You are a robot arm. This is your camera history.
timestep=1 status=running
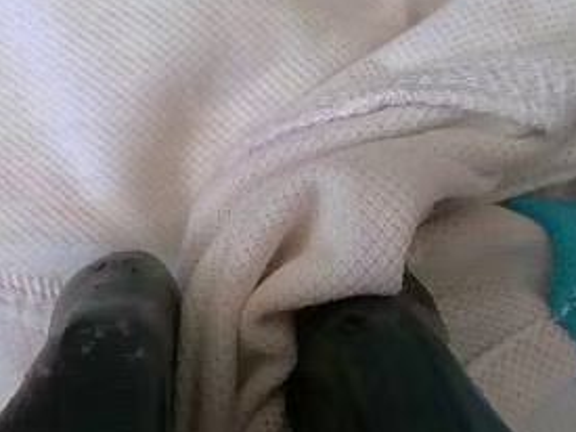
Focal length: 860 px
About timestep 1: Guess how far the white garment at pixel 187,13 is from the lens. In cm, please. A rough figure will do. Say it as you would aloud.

ten centimetres

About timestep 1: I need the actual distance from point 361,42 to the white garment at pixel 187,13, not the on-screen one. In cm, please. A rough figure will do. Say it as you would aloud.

two centimetres

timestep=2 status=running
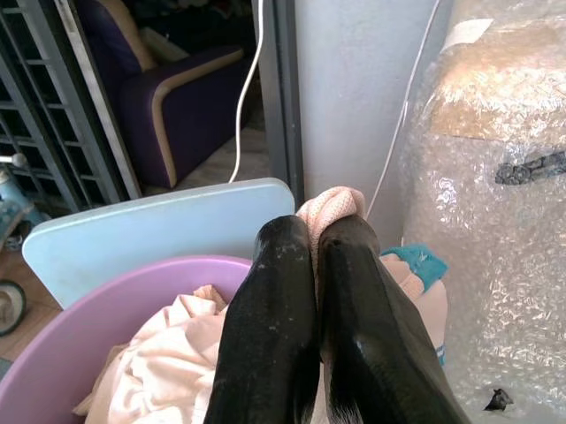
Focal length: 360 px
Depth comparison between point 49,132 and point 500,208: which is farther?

point 49,132

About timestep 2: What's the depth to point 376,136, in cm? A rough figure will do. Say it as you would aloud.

eighty-nine centimetres

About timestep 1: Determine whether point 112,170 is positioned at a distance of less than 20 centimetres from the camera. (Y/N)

Y

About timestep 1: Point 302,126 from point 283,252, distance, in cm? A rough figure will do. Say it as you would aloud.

two centimetres

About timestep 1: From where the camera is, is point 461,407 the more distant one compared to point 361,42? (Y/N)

N

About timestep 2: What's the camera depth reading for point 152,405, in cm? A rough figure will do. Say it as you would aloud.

thirty-eight centimetres

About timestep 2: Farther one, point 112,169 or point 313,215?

point 112,169

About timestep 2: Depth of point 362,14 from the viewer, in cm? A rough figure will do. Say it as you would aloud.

seventy-five centimetres

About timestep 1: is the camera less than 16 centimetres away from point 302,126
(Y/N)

Y

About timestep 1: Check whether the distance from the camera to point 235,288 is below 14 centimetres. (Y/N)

Y

